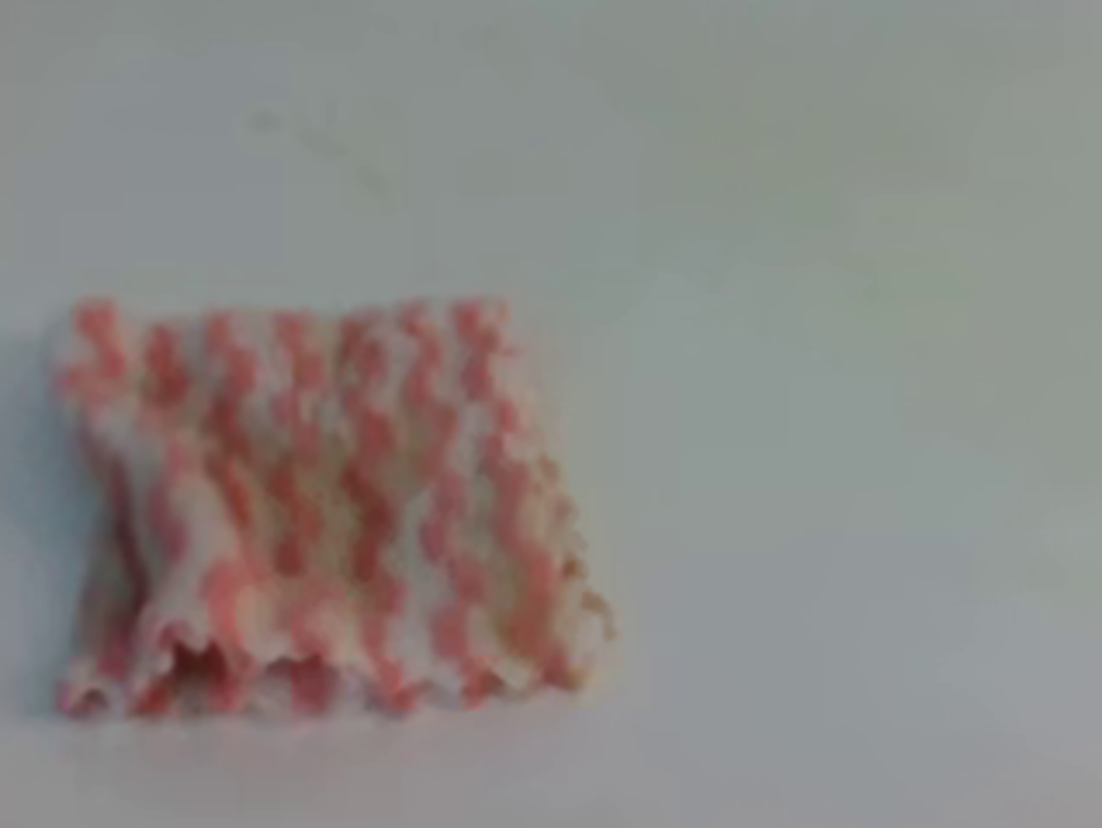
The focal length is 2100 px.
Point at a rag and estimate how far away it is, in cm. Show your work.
Pixel: (324, 511)
Endpoints: (106, 510), (574, 506)
Apparent size = √((574 - 106)² + (510 - 506)²) = 468 px
Actual size ≈ 8.8 cm
Distance = focal length · actual size / apparent size = 2100 · 8.8 / 468 = 39.5 cm
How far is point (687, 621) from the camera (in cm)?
39.1
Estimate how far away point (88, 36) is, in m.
0.540
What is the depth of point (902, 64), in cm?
55.8
